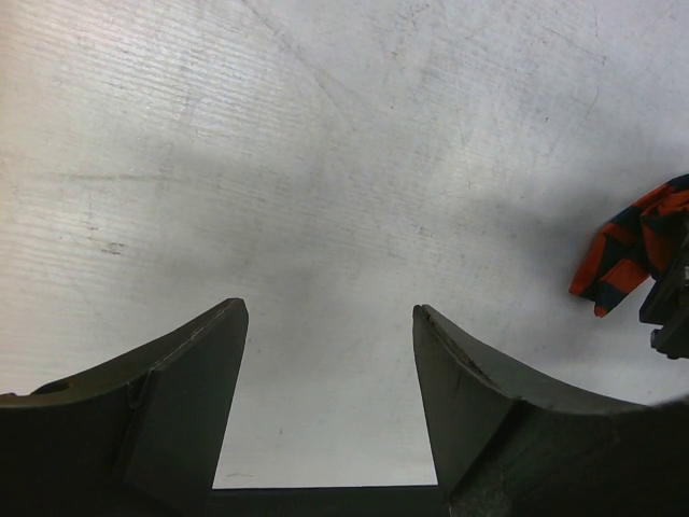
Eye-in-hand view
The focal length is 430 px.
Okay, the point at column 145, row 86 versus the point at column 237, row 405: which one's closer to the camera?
The point at column 145, row 86

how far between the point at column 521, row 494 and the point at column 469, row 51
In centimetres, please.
23.1 centimetres

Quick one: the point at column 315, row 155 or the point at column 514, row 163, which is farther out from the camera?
The point at column 514, row 163

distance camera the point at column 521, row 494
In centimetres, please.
6.4 centimetres

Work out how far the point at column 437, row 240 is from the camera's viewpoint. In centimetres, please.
25.8 centimetres

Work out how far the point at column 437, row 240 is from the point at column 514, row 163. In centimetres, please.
6.8 centimetres

